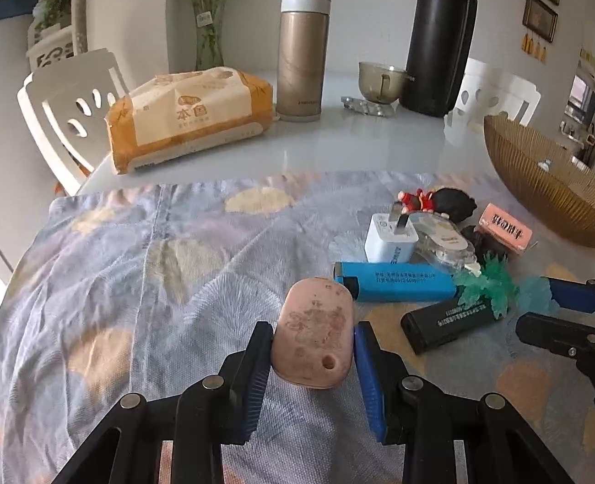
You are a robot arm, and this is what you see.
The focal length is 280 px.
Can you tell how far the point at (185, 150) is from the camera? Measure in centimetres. 28.7 cm
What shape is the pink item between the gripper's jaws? It is a rounded oval.
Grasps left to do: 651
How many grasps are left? 651 grasps
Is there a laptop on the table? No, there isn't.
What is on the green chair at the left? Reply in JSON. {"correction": "The chair at the left is white, not green.", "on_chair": null}
